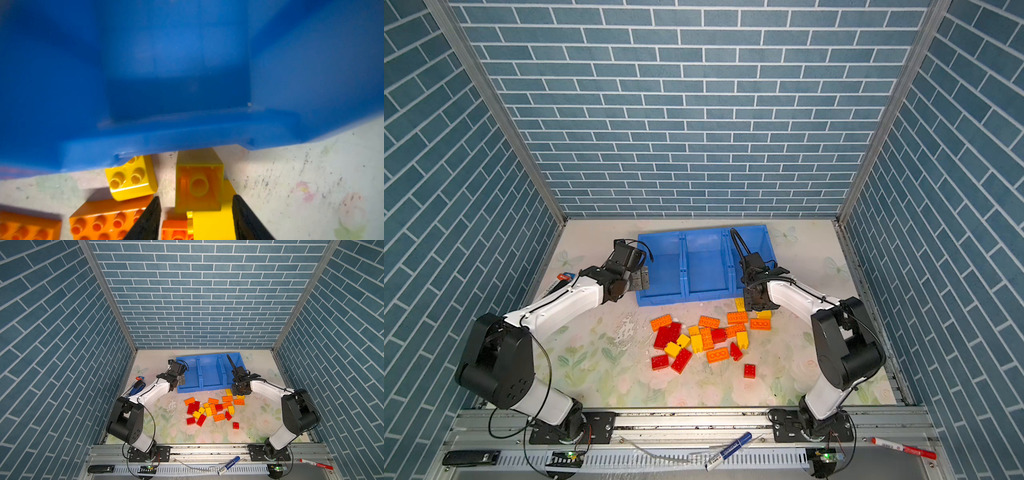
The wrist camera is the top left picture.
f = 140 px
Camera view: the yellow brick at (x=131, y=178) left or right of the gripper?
left
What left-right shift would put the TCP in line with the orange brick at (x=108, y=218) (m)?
Best guess: 0.074 metres left.
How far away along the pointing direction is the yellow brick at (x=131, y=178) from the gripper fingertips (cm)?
Roughly 1.6 centimetres ahead of the tips.
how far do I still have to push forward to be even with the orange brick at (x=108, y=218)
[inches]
Roughly 0.3 inches ahead of the tips.
